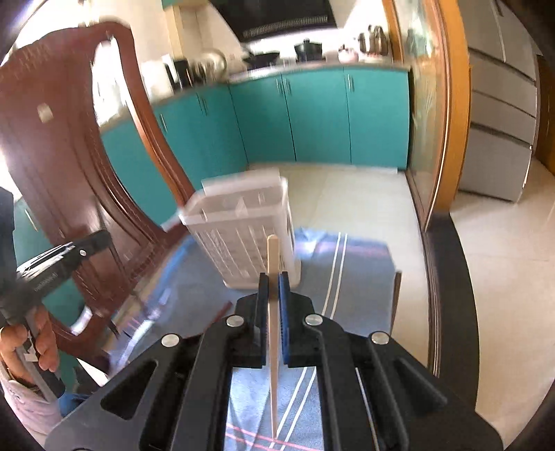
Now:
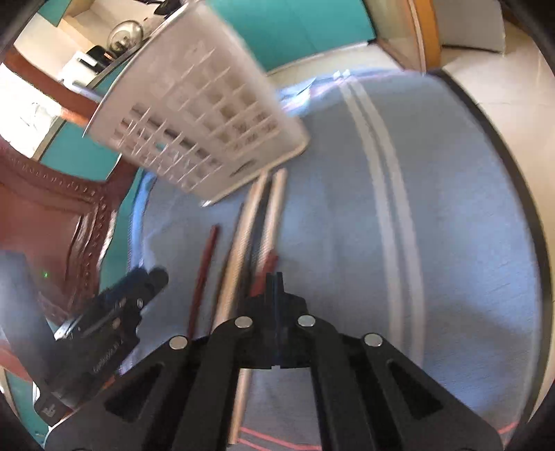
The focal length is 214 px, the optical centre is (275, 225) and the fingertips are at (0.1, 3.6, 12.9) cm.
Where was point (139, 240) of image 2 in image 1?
[170, 280]
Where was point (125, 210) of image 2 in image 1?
[167, 254]
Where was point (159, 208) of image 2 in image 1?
[196, 271]
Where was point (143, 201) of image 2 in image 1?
[182, 256]
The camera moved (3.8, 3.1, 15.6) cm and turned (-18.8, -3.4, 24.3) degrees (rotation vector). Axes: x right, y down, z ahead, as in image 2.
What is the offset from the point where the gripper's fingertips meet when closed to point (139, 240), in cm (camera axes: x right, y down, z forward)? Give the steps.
Same point in image 1: (170, 280)
Lens distortion: too large to triangulate
Depth ≈ 24.8 cm
Right of the camera ≈ -18.4 cm
Down from the camera ≈ 2.0 cm
From the fingertips = (right, down, depth) - fingertips = (-18.4, 2.0, 24.8) - (0.1, 3.6, 12.9) = (-18.5, -1.6, 11.9) cm
Would the fingertips close on that exact spot? no
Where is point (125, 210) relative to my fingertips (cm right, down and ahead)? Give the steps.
Same point in image 1: (167, 254)
Lens distortion: too large to triangulate
Depth ≈ 24.8 cm
Right of the camera ≈ -21.2 cm
Down from the camera ≈ -2.2 cm
From the fingertips = (right, down, depth) - fingertips = (-21.2, -2.2, 24.8) - (0.1, 3.6, 12.9) = (-21.3, -5.8, 11.9) cm
Would the fingertips close on that exact spot? no
